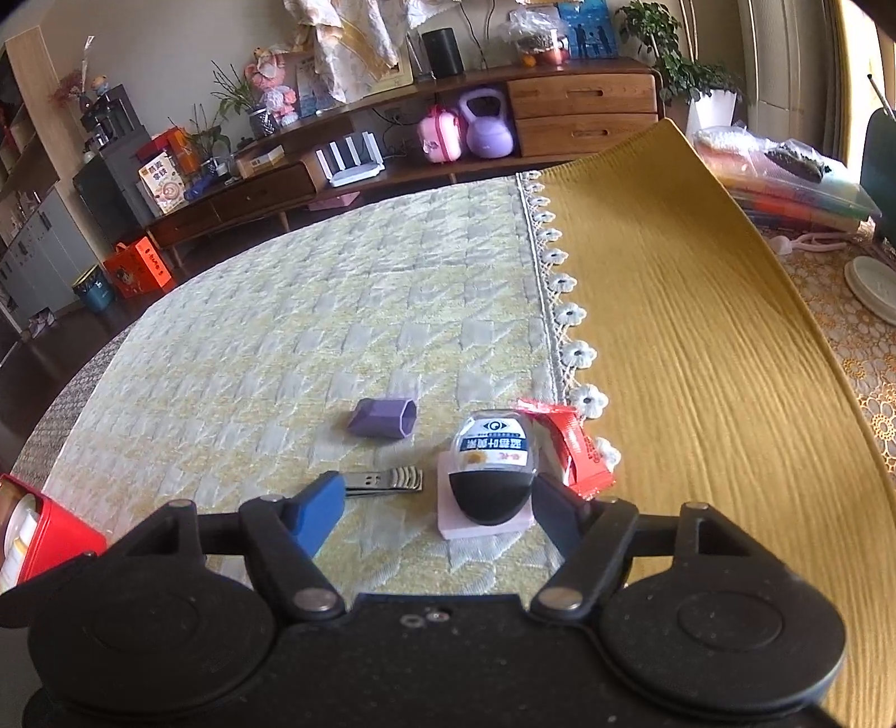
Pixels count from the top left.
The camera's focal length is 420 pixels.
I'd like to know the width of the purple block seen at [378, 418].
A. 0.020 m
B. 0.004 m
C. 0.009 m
A
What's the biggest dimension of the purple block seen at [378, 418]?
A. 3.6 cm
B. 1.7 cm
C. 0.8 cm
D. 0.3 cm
A
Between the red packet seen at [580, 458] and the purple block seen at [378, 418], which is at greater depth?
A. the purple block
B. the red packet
A
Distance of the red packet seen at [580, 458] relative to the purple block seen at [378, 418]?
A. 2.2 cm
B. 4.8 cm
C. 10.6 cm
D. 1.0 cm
C
